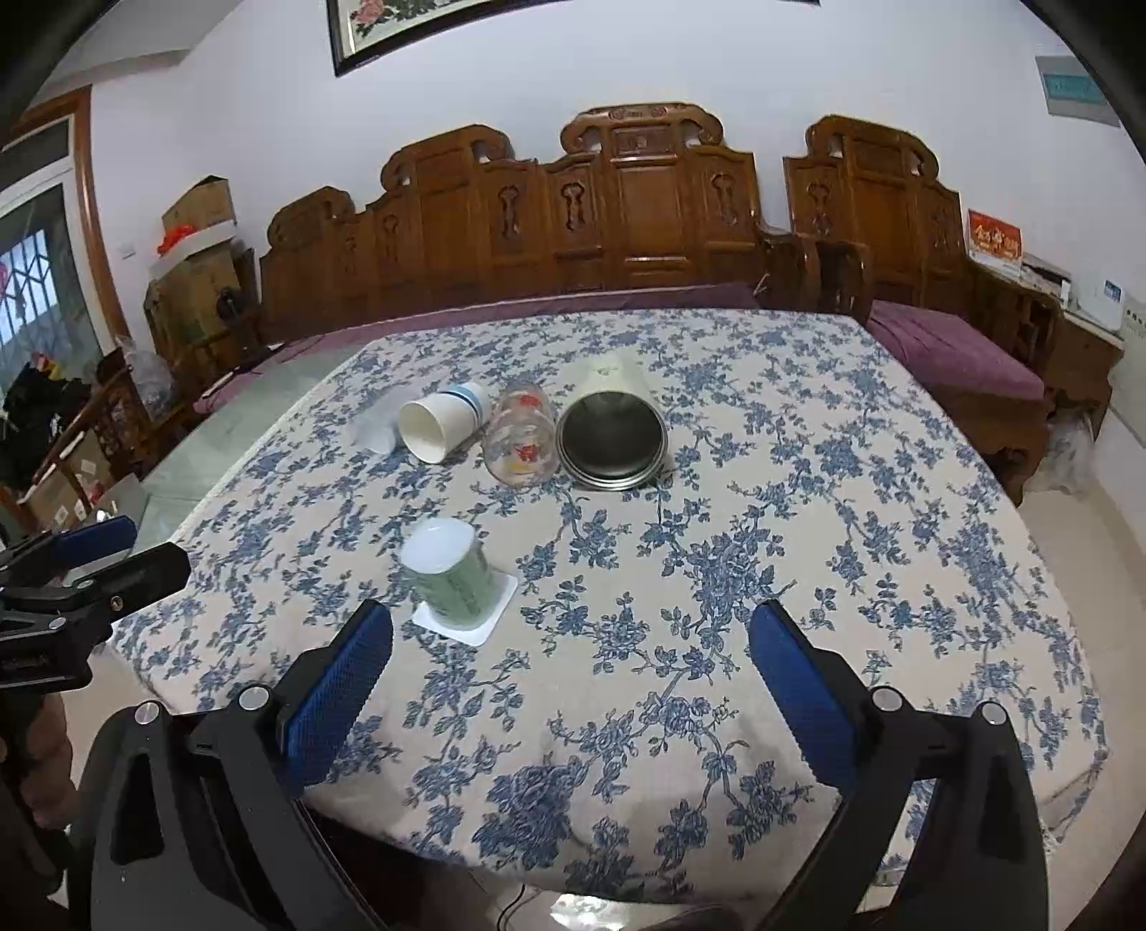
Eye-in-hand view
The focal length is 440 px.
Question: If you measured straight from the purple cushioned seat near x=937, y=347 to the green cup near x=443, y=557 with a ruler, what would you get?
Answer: Around 111.2 cm

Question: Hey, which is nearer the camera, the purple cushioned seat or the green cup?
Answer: The green cup

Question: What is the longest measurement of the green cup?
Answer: Around 7.9 cm

